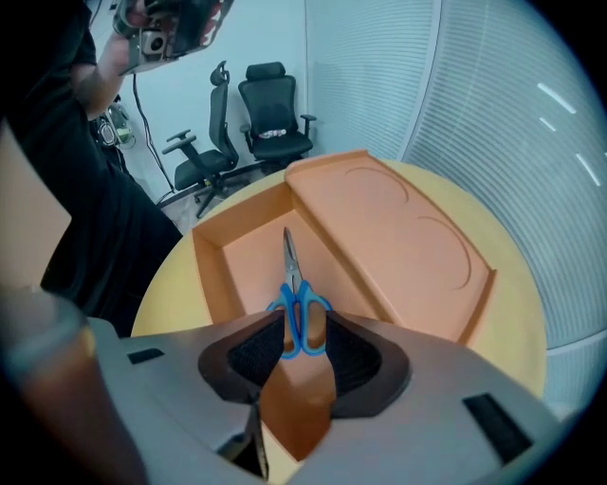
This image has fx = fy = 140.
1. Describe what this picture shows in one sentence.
A gripper is positioned at a pair of blue-handled scissors over an open orange box on a round yellow table, with a person and two black office chairs in the background.
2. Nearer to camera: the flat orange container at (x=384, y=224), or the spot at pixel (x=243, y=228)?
flat orange container at (x=384, y=224)
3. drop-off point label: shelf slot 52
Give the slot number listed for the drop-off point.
Slot 52
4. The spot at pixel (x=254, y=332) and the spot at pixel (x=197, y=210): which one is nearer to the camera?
spot at pixel (x=254, y=332)
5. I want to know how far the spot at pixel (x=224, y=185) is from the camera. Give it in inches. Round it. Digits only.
46
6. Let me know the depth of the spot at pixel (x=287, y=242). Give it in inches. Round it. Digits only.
7
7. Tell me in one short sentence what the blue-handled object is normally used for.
It is used for cutting things such as paper.
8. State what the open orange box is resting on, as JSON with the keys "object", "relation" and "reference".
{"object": "open orange box", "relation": "on", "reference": "round yellow table"}
